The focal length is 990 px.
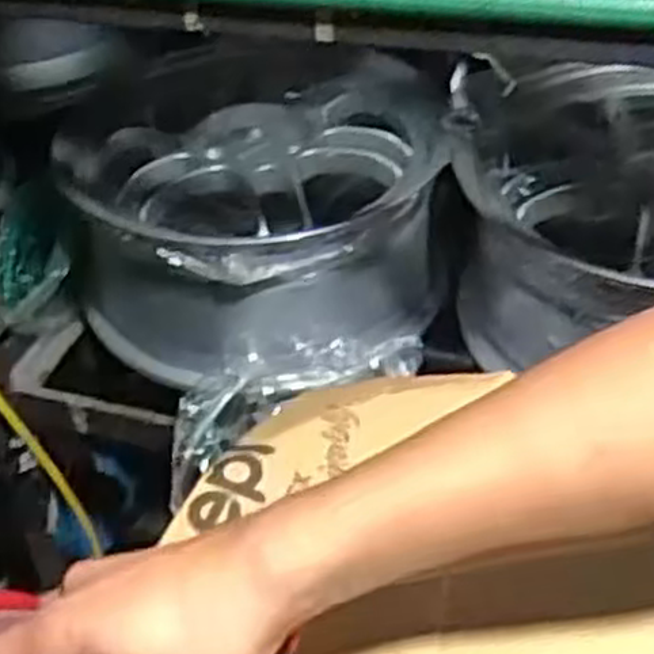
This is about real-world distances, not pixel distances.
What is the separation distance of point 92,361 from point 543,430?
143.1 cm

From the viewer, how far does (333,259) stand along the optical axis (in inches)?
41.30

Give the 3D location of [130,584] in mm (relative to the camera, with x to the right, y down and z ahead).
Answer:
(-79, 101, 405)

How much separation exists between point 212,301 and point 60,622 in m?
0.723

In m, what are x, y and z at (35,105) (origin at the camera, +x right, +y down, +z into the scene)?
(-0.497, -0.378, 1.631)

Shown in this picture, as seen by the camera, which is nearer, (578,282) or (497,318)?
(578,282)

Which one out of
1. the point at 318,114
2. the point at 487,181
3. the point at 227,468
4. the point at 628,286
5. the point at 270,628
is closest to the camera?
the point at 270,628

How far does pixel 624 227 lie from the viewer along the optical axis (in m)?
0.992

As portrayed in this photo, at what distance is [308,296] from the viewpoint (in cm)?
110.5

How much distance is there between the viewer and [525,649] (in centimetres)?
46.6

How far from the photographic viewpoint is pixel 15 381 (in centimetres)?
117.2

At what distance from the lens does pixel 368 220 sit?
1041 millimetres

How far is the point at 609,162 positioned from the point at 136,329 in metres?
0.546

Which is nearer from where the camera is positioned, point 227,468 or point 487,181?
point 227,468

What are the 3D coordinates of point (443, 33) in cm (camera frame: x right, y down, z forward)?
(8.1, -20.7, 68.4)

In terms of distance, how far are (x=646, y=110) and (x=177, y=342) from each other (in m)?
0.605

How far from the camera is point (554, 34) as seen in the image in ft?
2.163

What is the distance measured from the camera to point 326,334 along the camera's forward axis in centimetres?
113.2

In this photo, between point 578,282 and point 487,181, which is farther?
point 487,181

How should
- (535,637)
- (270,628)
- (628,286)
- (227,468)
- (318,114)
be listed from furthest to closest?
(318,114), (628,286), (227,468), (535,637), (270,628)

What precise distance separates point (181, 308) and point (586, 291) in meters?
0.434

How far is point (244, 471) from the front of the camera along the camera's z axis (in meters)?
0.538

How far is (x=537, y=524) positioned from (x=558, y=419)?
41mm
